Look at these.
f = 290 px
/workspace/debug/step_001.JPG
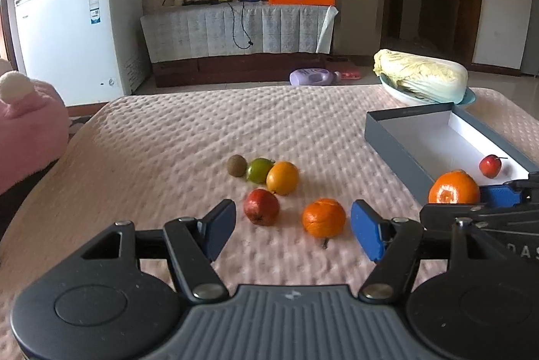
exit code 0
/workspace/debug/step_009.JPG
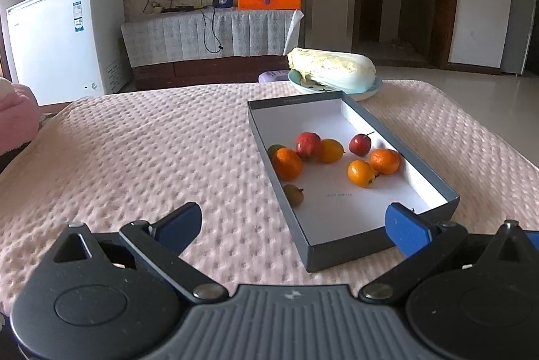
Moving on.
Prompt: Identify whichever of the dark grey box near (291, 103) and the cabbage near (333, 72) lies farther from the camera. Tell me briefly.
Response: the cabbage

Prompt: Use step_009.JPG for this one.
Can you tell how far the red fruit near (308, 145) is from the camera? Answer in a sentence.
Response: I'd say 36.3 cm.

